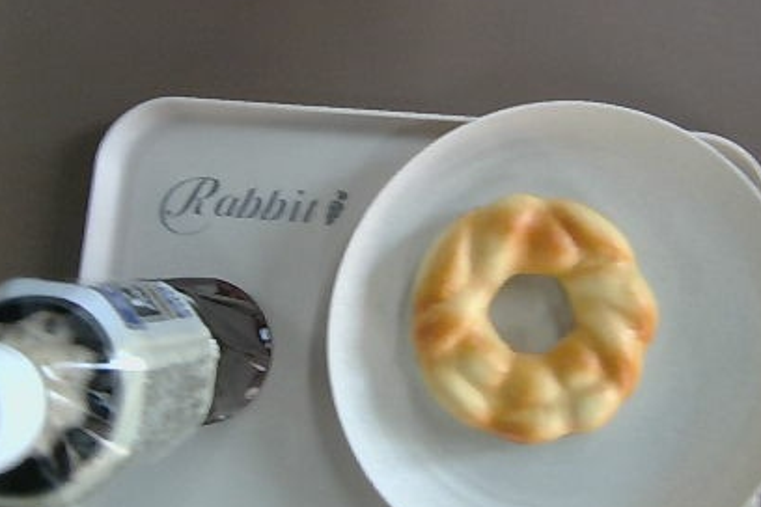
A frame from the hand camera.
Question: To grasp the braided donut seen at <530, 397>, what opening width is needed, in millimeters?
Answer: My estimate is 98 mm.

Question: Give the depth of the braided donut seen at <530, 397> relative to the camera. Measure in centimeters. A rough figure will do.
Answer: The braided donut seen at <530, 397> sits about 35 cm away.

